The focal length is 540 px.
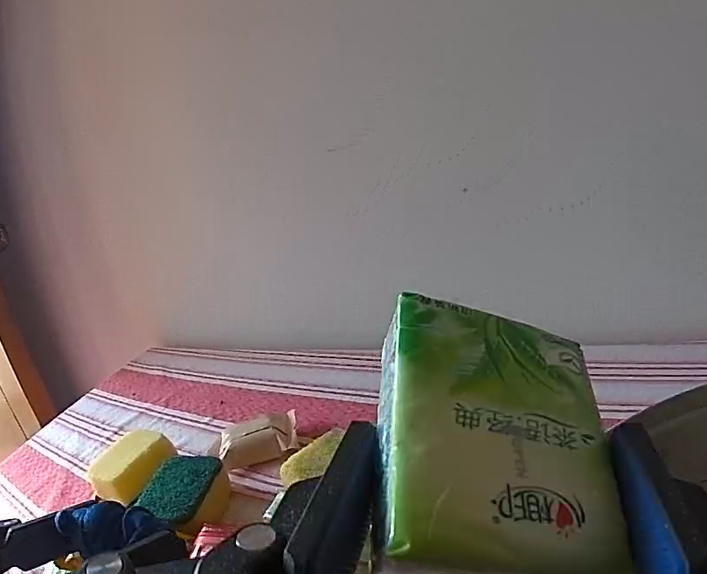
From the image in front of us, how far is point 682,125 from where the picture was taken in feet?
1.036

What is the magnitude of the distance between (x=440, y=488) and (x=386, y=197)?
387mm

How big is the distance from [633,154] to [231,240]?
1.332 ft

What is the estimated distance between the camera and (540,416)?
10.3 cm

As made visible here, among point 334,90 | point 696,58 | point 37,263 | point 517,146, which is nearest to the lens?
point 696,58

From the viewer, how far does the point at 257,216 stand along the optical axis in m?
0.541

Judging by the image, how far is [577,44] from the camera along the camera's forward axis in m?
0.332

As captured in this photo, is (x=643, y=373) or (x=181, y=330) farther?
(x=181, y=330)

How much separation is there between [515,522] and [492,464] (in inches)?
0.48

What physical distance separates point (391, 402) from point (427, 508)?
0.025 metres

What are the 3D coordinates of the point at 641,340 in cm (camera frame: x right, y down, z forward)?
(23.1, 4.4, 39.1)

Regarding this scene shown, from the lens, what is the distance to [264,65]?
0.471m

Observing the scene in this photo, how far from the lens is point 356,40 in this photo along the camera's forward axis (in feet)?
1.365

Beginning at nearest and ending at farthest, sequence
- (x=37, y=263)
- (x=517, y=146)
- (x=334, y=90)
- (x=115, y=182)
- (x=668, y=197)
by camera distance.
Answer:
1. (x=668, y=197)
2. (x=517, y=146)
3. (x=334, y=90)
4. (x=115, y=182)
5. (x=37, y=263)

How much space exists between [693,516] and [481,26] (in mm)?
375

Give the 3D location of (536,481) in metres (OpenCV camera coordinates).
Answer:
(0.032, 0.036, 0.091)

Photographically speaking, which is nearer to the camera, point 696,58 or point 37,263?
point 696,58

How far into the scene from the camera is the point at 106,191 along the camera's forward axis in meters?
0.664

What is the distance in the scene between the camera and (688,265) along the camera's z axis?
1.150 ft

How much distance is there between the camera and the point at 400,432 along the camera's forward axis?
0.321 ft

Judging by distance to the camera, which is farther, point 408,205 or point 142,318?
point 142,318

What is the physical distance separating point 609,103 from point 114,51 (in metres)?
0.555

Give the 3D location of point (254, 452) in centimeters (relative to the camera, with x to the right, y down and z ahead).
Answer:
(-7.6, 11.8, 37.8)
